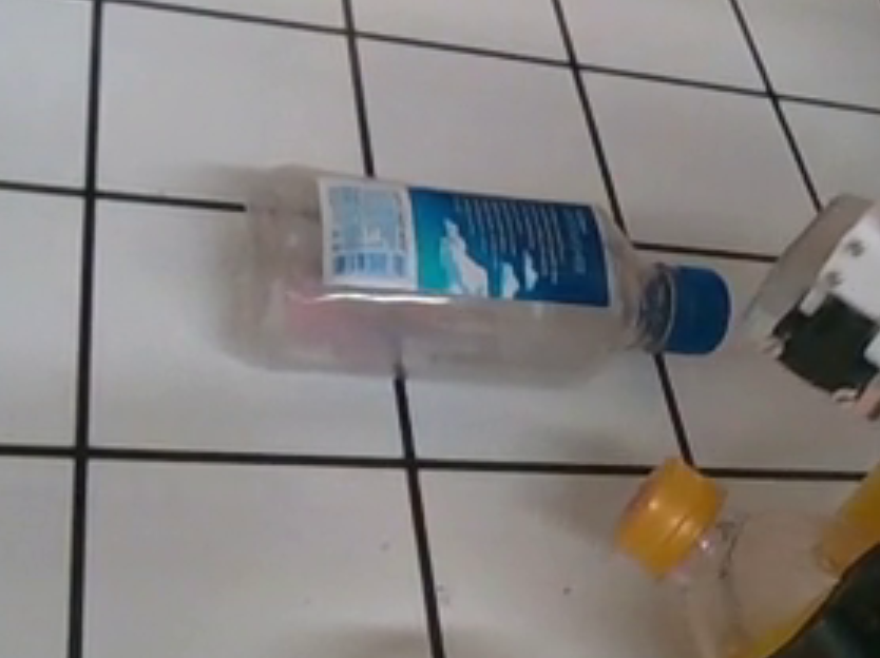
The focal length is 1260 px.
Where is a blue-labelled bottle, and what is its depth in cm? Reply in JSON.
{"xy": [381, 276], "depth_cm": 36.9}
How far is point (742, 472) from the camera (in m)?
0.43
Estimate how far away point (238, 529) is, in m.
0.36
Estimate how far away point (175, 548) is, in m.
0.35
